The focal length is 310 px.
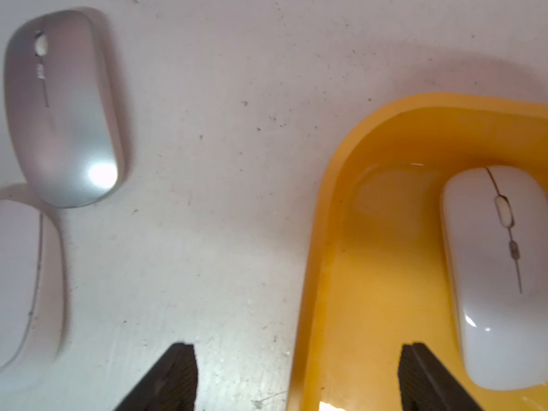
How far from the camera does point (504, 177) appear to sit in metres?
0.150

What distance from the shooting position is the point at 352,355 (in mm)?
183

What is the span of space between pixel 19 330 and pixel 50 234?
0.049 m

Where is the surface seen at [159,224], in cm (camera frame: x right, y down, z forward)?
(-7.0, 1.0, 20.5)

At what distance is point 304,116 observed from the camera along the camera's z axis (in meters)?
0.194

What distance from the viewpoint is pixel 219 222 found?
0.199 m

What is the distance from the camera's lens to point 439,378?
0.077m

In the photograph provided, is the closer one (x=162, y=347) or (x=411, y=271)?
(x=411, y=271)

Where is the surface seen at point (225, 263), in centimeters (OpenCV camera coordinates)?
(-2.8, 3.2, 19.8)

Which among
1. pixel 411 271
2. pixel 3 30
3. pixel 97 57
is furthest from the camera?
pixel 3 30

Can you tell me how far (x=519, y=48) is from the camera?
177 mm

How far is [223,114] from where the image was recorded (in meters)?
0.201

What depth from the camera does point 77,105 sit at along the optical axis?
195mm

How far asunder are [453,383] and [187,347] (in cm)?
7.3

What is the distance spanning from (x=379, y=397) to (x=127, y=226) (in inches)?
7.06

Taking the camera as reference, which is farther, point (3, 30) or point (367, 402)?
point (3, 30)

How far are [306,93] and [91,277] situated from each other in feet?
0.560

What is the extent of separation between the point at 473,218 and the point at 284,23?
0.519 feet

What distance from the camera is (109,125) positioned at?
19.8cm

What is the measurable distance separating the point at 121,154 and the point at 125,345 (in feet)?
0.357

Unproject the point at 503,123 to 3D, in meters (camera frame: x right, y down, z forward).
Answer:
(0.104, -0.034, 0.128)

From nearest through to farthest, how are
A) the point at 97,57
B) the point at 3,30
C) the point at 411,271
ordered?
the point at 411,271 < the point at 97,57 < the point at 3,30

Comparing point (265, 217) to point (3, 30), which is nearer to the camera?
point (265, 217)
